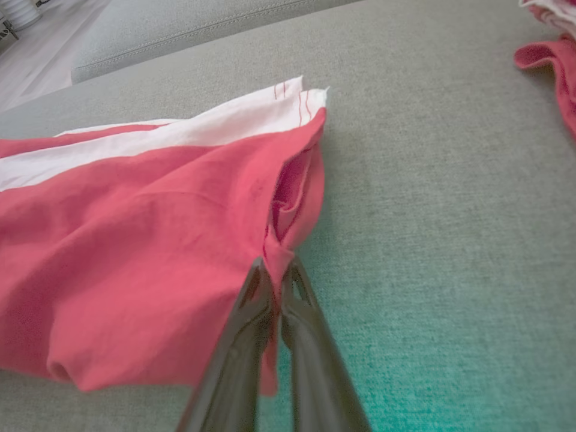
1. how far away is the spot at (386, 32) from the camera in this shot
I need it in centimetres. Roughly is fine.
23 centimetres
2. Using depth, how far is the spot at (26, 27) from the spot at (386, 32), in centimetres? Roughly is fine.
358 centimetres
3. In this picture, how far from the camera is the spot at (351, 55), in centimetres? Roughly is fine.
22 centimetres
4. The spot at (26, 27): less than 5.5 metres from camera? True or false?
true
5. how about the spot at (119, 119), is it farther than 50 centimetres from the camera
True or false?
false
